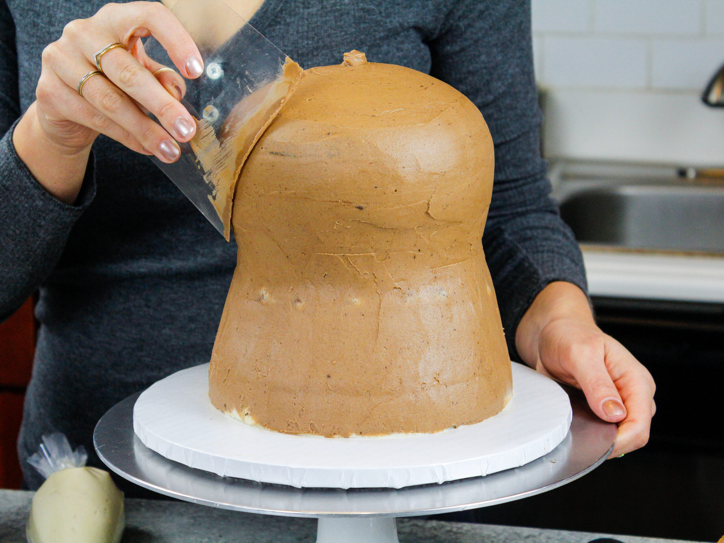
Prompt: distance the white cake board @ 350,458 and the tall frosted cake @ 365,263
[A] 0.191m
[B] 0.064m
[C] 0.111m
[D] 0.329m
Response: C

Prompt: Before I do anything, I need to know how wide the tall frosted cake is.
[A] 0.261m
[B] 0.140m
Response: B

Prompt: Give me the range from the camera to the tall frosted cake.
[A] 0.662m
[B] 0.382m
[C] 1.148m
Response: A

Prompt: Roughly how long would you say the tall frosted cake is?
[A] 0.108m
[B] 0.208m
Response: B

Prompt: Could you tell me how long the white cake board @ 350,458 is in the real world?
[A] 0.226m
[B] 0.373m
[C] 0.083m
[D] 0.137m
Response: A

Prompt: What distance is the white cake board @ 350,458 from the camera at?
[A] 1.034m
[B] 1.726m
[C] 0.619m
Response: C

